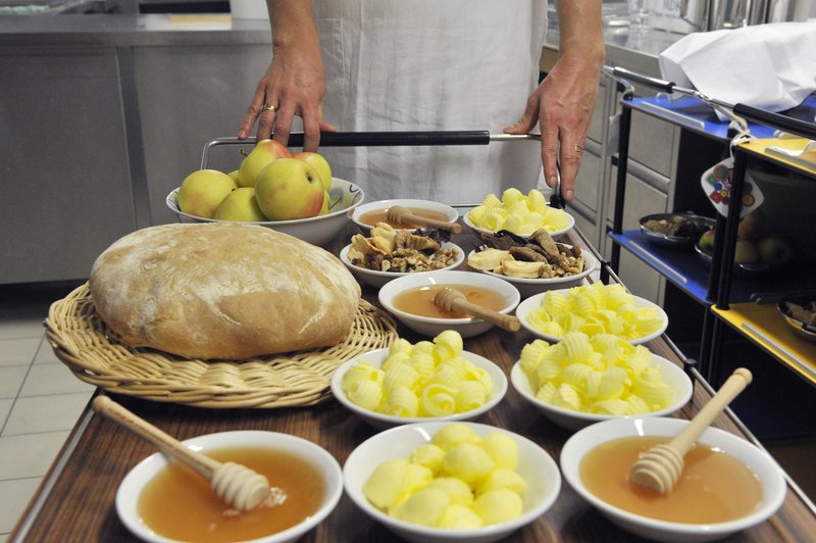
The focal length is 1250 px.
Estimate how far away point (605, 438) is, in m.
1.09
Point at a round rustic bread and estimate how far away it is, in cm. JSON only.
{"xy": [221, 292], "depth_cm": 125.6}
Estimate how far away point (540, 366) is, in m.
1.18
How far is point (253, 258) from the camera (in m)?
1.30
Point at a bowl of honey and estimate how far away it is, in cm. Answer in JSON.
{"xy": [438, 318], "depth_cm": 131.5}
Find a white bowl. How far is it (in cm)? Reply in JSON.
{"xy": [300, 227], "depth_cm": 158.3}
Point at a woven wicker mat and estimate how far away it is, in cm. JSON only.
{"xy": [204, 376], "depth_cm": 121.8}
